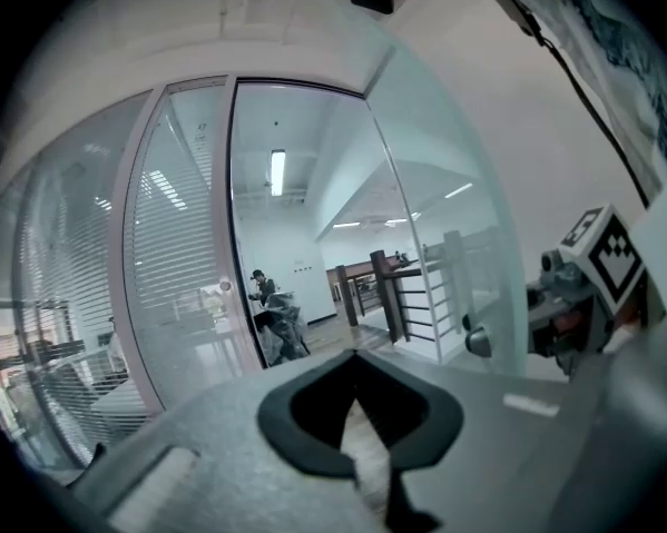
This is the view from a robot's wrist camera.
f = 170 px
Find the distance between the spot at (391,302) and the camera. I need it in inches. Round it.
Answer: 73 inches
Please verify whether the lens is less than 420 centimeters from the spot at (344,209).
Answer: Yes
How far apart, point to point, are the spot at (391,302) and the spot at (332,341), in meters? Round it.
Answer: 1.29 meters
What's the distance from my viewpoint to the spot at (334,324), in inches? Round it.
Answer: 136 inches
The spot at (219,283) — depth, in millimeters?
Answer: 471 millimeters
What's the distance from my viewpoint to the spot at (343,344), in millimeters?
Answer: 2371 millimeters
